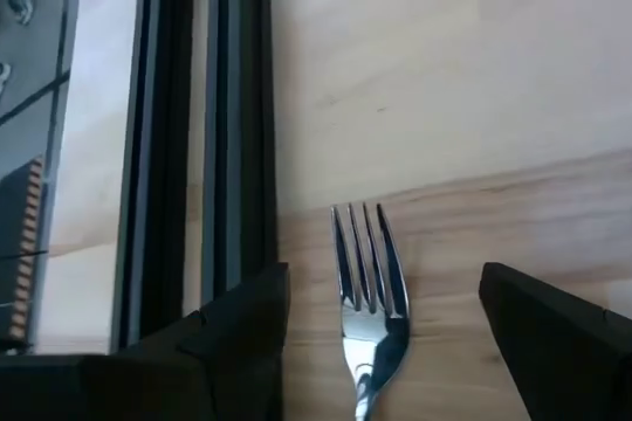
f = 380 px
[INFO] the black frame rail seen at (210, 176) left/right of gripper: left
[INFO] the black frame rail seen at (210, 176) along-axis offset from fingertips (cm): 5
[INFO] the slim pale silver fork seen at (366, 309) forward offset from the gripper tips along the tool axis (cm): 1
